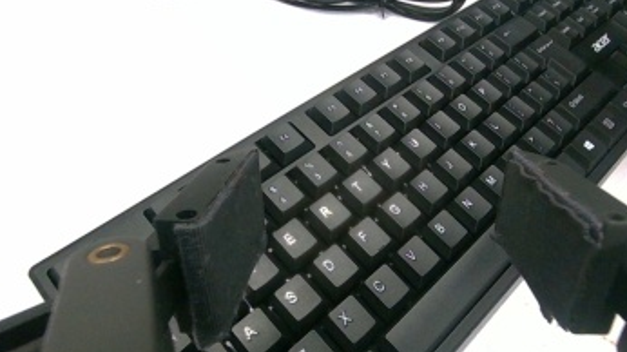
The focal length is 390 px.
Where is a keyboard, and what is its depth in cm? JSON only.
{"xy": [535, 75], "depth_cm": 22.6}
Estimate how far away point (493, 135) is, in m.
0.196
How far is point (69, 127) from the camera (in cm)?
19.1
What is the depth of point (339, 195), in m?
0.172
